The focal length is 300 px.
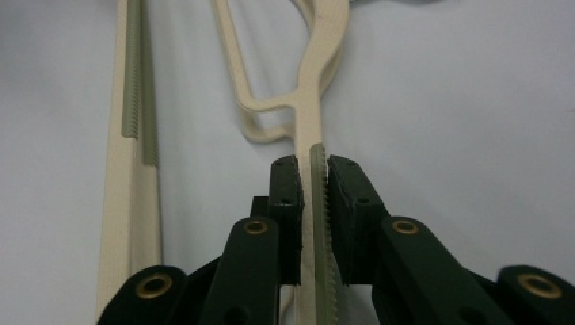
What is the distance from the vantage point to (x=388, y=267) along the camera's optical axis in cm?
6.2

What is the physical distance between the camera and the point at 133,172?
98 millimetres

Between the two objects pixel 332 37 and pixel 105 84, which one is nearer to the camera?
pixel 332 37

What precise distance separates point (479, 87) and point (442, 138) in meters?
0.037

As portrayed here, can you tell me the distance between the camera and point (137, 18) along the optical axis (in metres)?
0.175

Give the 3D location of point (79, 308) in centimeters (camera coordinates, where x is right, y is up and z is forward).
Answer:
(-8.4, -5.9, 11.8)

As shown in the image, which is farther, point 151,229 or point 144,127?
point 144,127

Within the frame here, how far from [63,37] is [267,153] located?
0.175 metres

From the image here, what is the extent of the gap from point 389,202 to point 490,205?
0.040 meters

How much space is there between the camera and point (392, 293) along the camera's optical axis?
0.205 feet

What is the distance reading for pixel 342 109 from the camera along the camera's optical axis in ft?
0.483

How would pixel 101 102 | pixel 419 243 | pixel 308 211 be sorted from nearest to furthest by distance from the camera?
pixel 419 243 < pixel 308 211 < pixel 101 102

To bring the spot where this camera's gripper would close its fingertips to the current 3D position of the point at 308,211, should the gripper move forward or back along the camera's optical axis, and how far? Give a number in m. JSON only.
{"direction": "back", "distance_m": 0.022}

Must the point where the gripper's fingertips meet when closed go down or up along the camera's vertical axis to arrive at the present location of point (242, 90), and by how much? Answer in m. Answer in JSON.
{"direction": "up", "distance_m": 0.042}

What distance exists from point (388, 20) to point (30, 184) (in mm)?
212

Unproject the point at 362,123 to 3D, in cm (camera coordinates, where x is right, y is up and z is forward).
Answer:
(3.7, 1.9, 14.2)

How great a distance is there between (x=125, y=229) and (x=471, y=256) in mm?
122

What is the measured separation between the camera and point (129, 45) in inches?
6.32

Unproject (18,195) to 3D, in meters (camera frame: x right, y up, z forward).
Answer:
(-0.133, -0.017, 0.145)

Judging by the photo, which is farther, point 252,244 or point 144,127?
point 144,127

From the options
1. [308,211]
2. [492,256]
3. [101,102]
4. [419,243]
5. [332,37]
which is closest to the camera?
[419,243]

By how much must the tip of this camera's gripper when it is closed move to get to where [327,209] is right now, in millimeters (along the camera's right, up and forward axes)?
(4, -8, -22)

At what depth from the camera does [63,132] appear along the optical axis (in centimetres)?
16.0

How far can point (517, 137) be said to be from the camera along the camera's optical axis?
131 mm

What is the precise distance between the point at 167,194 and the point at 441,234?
0.119m

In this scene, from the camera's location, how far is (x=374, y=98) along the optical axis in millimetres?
148

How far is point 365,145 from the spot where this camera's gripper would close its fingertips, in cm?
4.0
